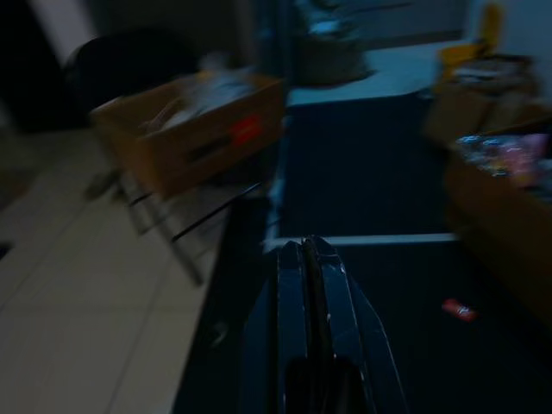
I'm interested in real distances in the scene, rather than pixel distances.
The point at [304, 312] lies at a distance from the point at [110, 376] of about 1090 mm.
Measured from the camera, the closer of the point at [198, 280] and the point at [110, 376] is the point at [110, 376].
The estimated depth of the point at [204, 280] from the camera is 1177 mm.
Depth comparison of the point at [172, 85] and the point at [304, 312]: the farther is the point at [172, 85].
